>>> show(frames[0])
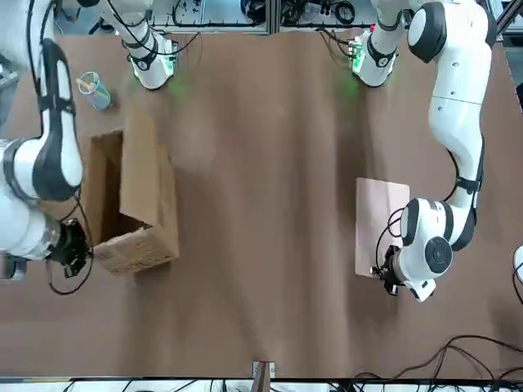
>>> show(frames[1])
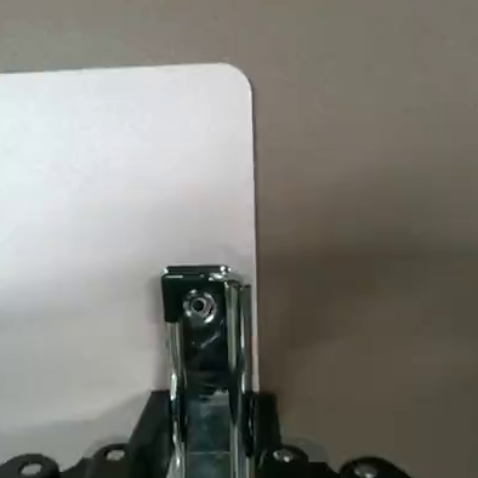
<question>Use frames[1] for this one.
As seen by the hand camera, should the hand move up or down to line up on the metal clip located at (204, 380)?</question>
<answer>up</answer>
